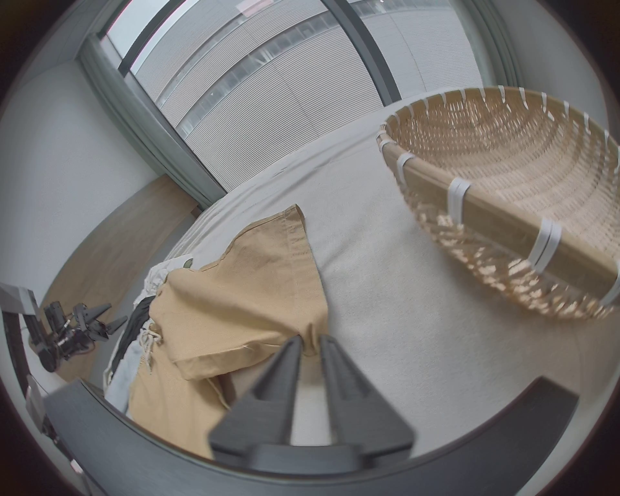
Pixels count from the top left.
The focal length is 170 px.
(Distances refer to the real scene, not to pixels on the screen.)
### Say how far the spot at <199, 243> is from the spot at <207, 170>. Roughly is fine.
roughly 0.91 metres

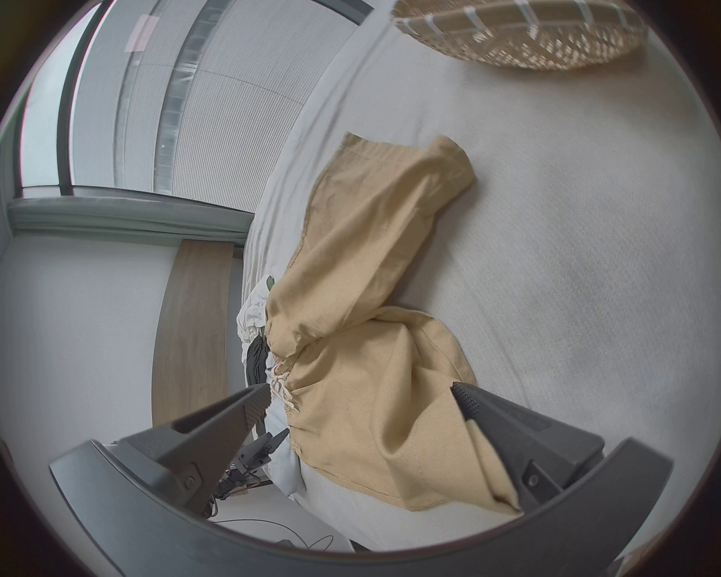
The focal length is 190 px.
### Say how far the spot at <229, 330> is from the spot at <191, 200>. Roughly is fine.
roughly 0.90 metres

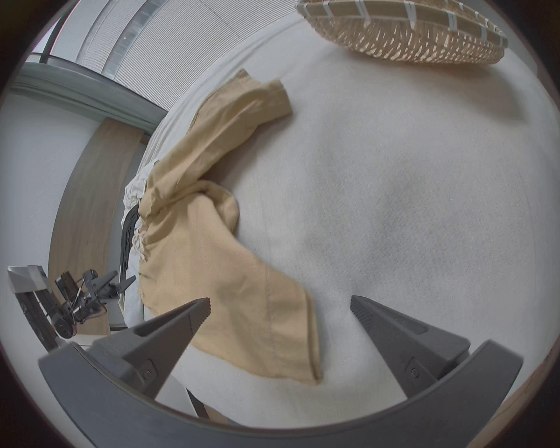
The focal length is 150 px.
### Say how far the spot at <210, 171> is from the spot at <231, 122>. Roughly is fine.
roughly 0.09 metres

